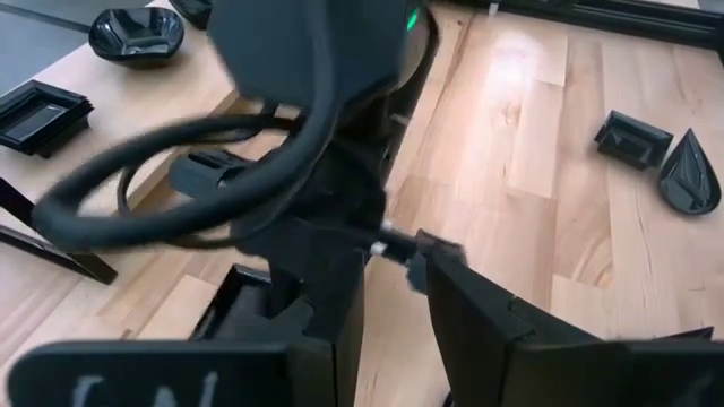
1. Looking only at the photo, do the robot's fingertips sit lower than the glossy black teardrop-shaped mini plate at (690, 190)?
yes
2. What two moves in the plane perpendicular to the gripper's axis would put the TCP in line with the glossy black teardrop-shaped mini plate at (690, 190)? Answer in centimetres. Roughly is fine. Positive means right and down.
(29, 5)
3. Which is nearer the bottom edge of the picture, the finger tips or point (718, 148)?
the finger tips
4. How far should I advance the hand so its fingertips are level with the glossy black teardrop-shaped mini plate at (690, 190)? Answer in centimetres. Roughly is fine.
23
